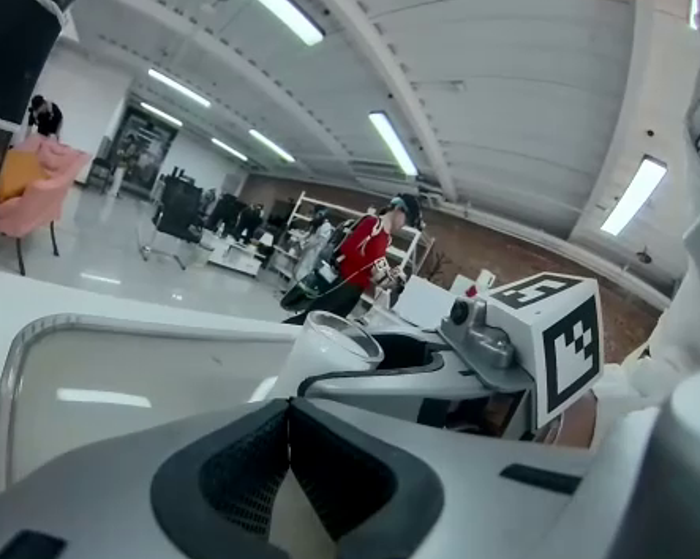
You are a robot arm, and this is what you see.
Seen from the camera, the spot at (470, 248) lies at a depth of 3.86 meters.
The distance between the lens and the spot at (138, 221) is 3.02 meters.
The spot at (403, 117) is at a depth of 2.81 meters.
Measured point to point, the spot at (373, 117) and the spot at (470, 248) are 2.53 meters apart.
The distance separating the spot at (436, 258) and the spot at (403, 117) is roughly 2.19 meters.
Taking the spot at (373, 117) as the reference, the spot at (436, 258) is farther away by 1.52 meters.
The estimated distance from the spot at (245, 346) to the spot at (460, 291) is 3.43 meters.
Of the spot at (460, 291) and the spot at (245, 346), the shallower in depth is the spot at (245, 346).
